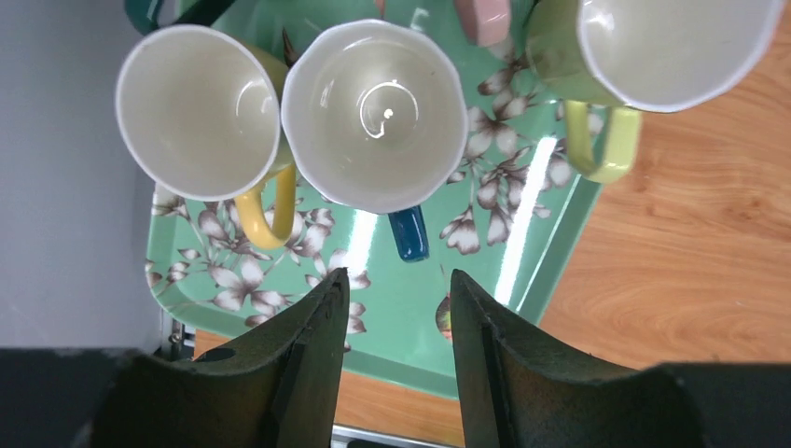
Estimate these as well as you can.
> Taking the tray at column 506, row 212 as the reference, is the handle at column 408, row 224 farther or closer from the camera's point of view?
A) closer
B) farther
A
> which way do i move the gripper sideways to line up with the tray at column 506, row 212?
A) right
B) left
A
